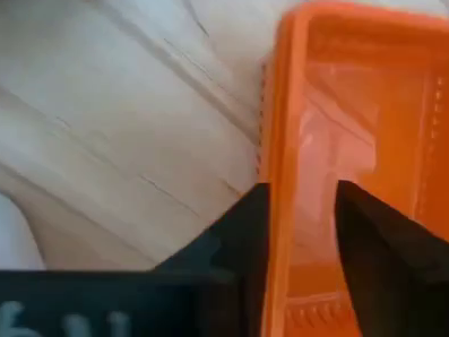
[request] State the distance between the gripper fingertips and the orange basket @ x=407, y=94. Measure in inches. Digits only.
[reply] 5.0
